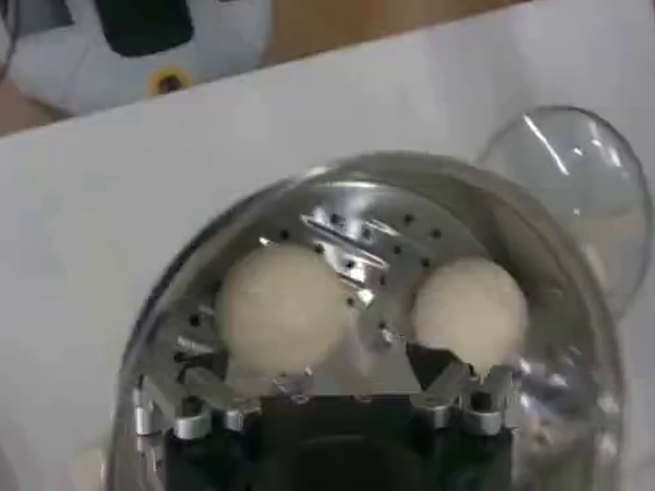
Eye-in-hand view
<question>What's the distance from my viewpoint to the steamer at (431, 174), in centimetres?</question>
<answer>Looks like 23.8cm.</answer>
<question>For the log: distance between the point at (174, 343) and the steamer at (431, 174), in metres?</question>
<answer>Just about 0.173m.</answer>
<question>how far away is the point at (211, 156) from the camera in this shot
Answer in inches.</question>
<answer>That's 16.0in.</answer>
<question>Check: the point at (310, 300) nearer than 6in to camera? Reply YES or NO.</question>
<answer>NO.</answer>
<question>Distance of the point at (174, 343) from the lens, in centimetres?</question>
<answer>Roughly 24.5cm.</answer>
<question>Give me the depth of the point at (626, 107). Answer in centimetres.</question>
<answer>Looks like 60.3cm.</answer>
